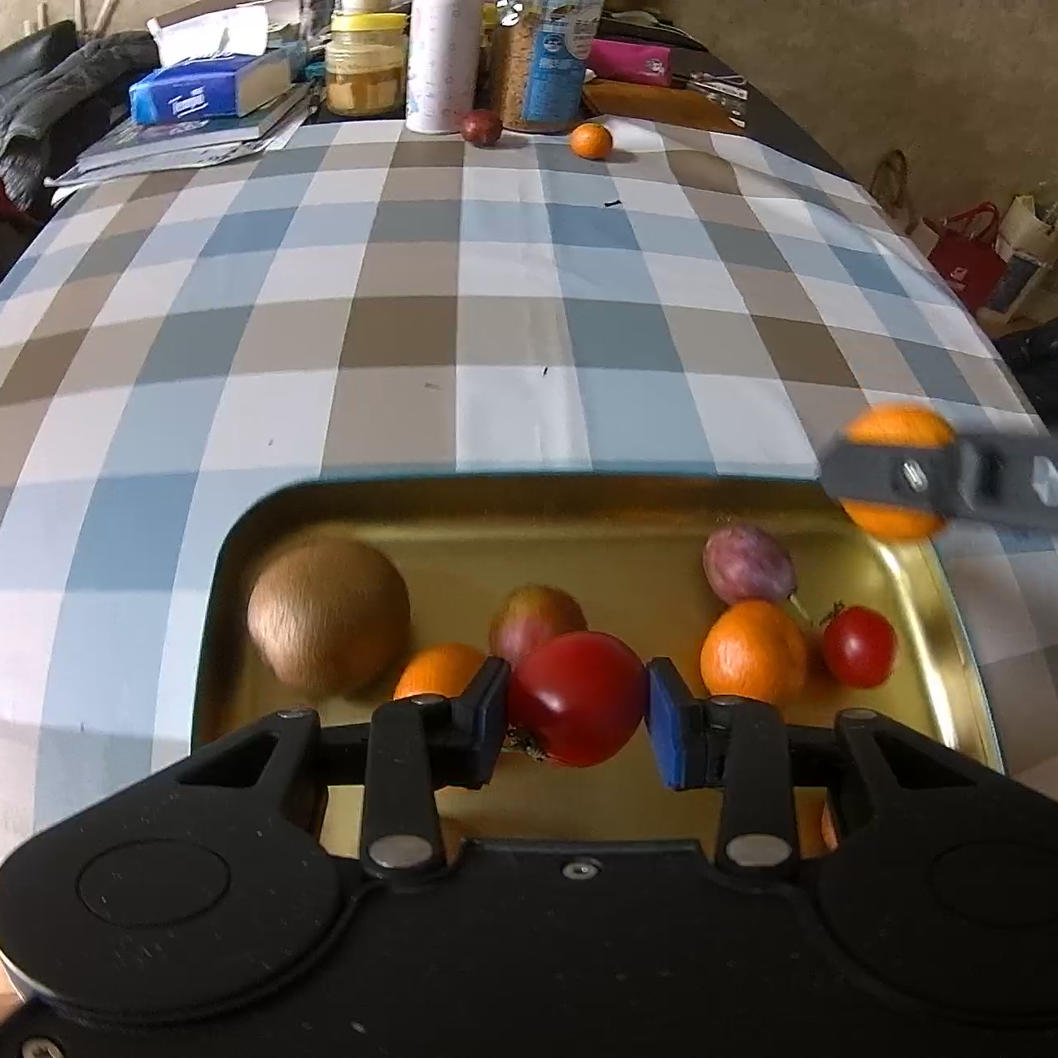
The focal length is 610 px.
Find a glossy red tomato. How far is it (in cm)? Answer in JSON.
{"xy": [579, 688], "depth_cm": 13.6}
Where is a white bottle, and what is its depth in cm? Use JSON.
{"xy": [439, 75], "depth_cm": 41.7}
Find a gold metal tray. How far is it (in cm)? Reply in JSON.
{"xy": [620, 541], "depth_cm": 25.9}
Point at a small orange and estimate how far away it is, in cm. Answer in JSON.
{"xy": [756, 652], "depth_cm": 20.8}
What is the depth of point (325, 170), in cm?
40.9
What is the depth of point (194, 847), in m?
0.052
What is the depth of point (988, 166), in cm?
151.0
